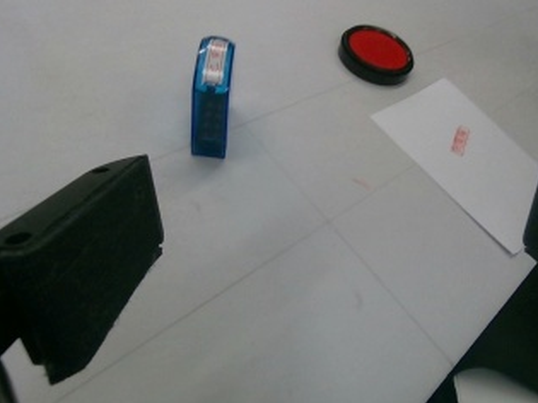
Determine the length of the glossy blue plastic stamp. Report lengths in cm. Round it.
approx. 7 cm
Determine the physical width of the glossy blue plastic stamp. Report lengths in cm. Round it.
approx. 2 cm
